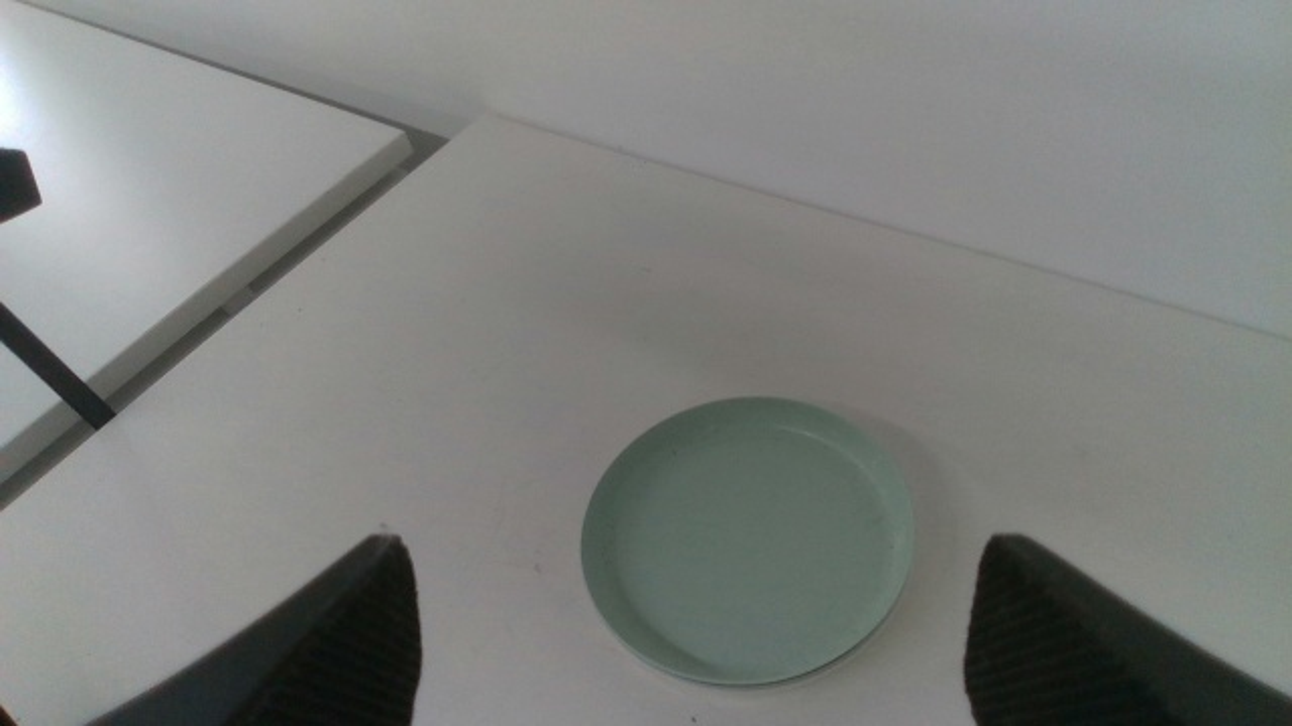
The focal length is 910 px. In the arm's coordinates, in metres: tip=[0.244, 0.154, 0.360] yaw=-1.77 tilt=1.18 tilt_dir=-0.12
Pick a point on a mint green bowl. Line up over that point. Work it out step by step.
Mint green bowl: pixel (751, 527)
Spot straight below the gripper: below the picture
Gap right in the picture ≈ -0.008 m
Gap up in the picture ≈ 0.256 m
Picture right, in the arm's axes = (cos(yaw), sin(yaw)) = (cos(-1.77), sin(-1.77)) = (-0.198, -0.980)
Picture up, in the arm's axes = (-sin(yaw), cos(yaw)) = (0.980, -0.198)
Move = gap right * picture right + gap up * picture up = -0.008 * (-0.198, -0.980) + 0.256 * (0.980, -0.198) = (0.252, -0.043) m
Target = tip + move = (0.244, 0.154) + (0.252, -0.043) = (0.496, 0.111) m
Distance to move = sqrt(0.252^2 + (-0.043)^2) = 0.256 m
Lined up to begin with (within 0.02 m)? 0.256 >= 0.02, so no
